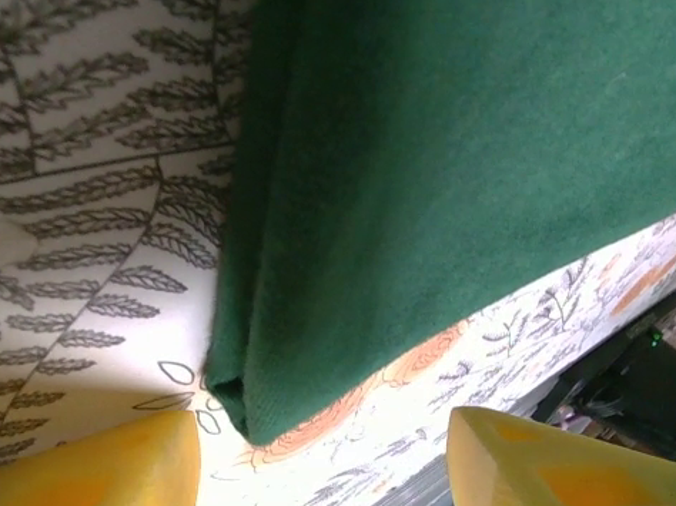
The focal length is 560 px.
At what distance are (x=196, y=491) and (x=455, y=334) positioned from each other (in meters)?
0.090

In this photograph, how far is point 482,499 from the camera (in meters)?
0.079

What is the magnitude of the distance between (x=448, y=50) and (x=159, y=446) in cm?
6.4

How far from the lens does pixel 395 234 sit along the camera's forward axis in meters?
0.082

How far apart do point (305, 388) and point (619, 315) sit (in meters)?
0.311

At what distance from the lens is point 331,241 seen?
0.074 meters

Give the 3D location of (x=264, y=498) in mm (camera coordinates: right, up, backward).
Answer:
(-20, -65, -149)

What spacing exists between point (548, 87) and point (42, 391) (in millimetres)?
83

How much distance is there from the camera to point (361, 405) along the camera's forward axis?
150mm

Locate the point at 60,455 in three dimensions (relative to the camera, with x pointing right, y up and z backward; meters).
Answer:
(-0.037, -0.027, -0.074)

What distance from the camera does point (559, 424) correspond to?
16.79 inches

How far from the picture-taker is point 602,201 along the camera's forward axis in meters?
0.131

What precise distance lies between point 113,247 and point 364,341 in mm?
49

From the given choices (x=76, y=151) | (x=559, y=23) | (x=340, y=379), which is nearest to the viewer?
(x=76, y=151)

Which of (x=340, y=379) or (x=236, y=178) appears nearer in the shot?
(x=236, y=178)

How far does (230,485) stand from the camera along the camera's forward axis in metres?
0.128

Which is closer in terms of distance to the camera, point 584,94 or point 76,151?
point 76,151

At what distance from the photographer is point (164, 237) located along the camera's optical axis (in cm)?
6.5

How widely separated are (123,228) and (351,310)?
0.039 meters

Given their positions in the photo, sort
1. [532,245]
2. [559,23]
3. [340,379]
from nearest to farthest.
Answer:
[559,23] < [340,379] < [532,245]

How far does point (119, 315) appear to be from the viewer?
0.068 metres

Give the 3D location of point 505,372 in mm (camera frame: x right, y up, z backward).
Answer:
(71, -51, -241)

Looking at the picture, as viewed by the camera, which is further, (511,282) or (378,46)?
(511,282)
